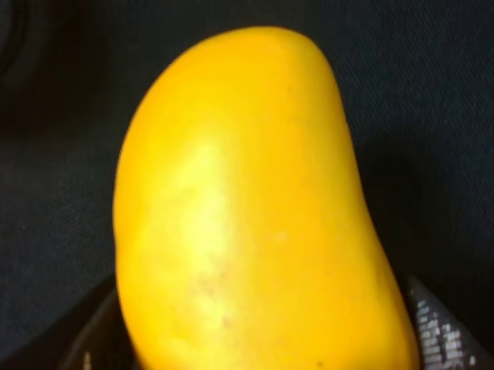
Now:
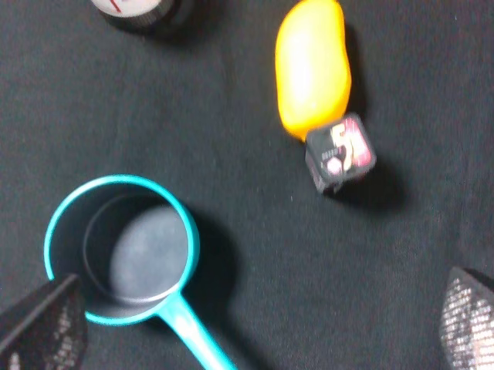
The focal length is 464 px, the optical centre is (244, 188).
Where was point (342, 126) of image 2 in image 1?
out of view
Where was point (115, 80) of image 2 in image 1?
out of view
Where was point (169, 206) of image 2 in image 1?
out of view
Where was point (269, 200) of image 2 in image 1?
out of view
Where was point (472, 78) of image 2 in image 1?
out of view
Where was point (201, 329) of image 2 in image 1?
out of view
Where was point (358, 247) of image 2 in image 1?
out of view
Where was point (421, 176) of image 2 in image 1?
out of view
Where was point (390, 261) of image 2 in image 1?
out of view
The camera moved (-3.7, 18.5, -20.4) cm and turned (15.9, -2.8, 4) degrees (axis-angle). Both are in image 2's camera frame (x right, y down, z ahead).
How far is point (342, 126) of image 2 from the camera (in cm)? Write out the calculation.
Match in image 1: out of view, so can't triangulate
Depth ≈ 34.0 cm
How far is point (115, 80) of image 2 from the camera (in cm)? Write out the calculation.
Match in image 1: out of view, so can't triangulate
Depth ≈ 44.5 cm
